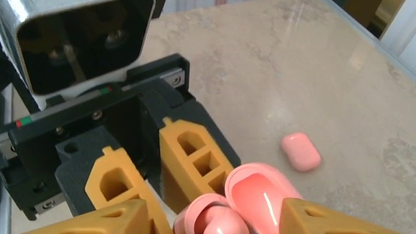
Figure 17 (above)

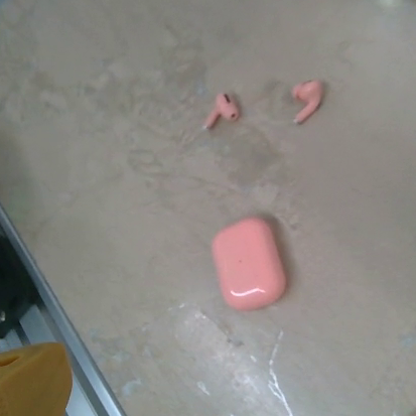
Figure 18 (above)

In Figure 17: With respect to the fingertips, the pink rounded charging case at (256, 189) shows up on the right side of the frame.
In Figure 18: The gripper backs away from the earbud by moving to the left.
